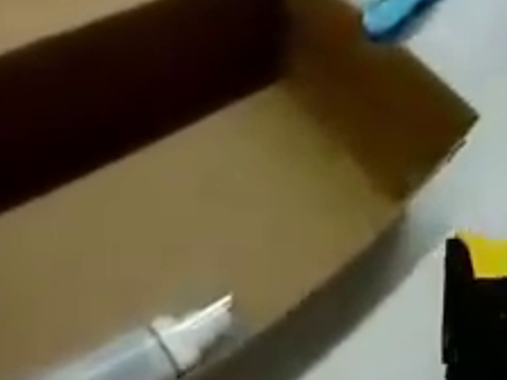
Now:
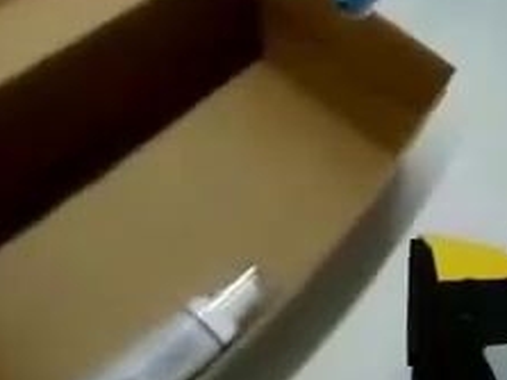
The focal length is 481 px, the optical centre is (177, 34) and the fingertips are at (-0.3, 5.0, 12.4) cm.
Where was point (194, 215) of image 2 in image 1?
[180, 228]
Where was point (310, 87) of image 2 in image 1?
[326, 116]
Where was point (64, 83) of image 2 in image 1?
[72, 67]
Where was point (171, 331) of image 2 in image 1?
[128, 346]
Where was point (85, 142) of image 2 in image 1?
[83, 133]
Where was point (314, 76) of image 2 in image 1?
[332, 105]
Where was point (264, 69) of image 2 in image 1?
[281, 91]
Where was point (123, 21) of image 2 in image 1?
[139, 14]
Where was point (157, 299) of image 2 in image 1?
[124, 308]
